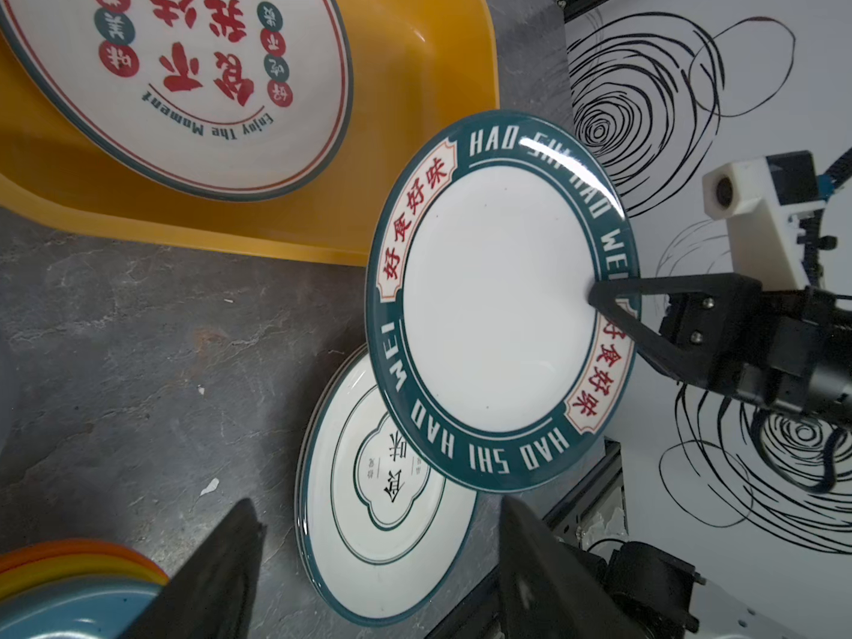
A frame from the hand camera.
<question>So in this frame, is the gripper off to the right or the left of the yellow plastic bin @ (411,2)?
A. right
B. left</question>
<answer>B.</answer>
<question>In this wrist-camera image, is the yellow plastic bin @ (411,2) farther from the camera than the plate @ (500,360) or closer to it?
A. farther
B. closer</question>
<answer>A.</answer>
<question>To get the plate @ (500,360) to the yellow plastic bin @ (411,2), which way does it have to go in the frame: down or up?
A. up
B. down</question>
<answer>A.</answer>
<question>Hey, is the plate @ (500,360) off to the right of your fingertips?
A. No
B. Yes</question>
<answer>B.</answer>
